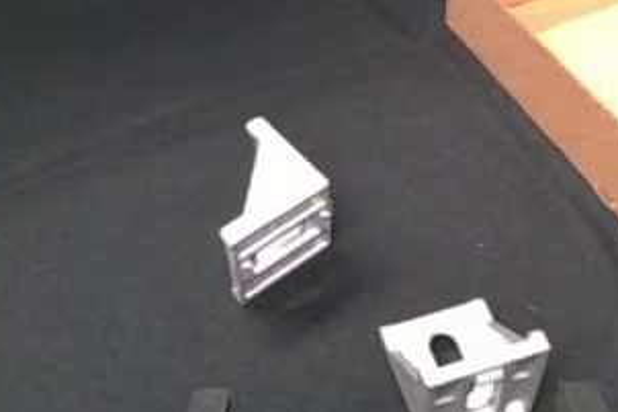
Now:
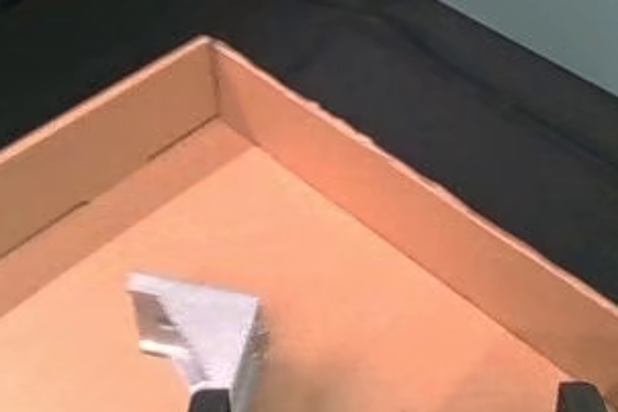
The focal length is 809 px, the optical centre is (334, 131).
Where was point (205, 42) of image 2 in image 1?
out of view
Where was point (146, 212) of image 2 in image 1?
out of view
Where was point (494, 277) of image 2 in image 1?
out of view
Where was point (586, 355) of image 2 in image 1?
out of view
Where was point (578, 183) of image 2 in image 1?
out of view
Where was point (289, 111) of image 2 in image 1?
out of view
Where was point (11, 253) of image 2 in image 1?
out of view
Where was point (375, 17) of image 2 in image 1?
out of view
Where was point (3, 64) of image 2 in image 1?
out of view
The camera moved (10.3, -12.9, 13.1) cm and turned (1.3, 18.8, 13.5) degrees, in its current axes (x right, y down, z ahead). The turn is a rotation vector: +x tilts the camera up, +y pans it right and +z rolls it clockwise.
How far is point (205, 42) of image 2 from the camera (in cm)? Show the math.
Same point in image 1: out of view, so can't triangulate
Estimated depth ~ 30.9 cm
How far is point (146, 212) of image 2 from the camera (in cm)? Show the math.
Same point in image 1: out of view, so can't triangulate
Estimated depth ~ 29.9 cm
